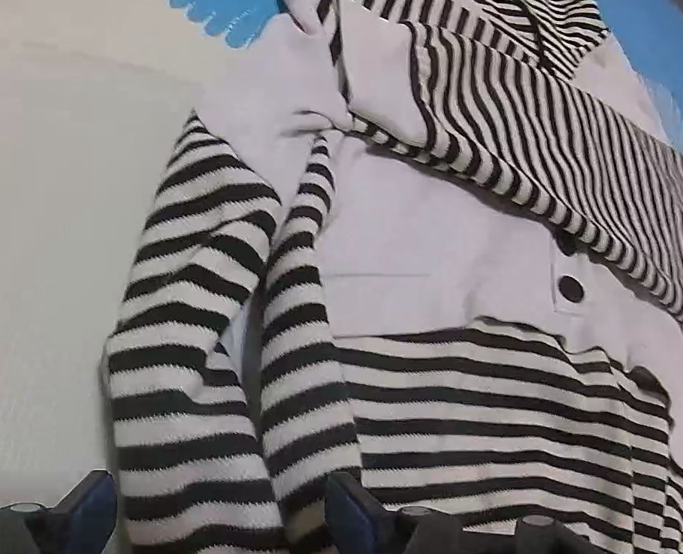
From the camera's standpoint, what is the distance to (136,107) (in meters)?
0.270

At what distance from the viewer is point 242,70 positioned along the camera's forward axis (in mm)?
305

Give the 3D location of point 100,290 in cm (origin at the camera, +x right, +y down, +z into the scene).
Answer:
(-10.4, 0.5, 22.7)

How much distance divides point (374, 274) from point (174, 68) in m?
0.159

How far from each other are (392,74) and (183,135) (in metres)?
0.158

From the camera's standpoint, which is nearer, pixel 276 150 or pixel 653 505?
pixel 276 150

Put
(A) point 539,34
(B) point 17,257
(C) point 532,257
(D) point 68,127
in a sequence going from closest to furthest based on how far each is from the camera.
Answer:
1. (B) point 17,257
2. (D) point 68,127
3. (C) point 532,257
4. (A) point 539,34

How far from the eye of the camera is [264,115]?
0.286 m

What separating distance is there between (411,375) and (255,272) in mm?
99

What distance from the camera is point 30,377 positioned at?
199mm

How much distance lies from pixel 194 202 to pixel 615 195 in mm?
366

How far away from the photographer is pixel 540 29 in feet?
1.672

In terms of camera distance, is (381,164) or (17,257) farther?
(381,164)

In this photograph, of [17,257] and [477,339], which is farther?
[477,339]

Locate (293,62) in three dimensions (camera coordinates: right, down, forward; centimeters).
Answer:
(-2.4, -12.8, 31.4)

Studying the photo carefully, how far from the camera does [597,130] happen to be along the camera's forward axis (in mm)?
470

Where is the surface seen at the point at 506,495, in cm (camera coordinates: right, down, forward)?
(9.3, 11.2, 27.4)

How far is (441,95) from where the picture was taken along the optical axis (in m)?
0.375

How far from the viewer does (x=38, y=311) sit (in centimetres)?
21.1

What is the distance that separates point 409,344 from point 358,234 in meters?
0.063

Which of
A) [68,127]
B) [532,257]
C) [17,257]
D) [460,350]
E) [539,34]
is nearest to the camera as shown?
[17,257]

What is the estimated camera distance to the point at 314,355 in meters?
0.220

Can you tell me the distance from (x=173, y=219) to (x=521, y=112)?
29.9cm
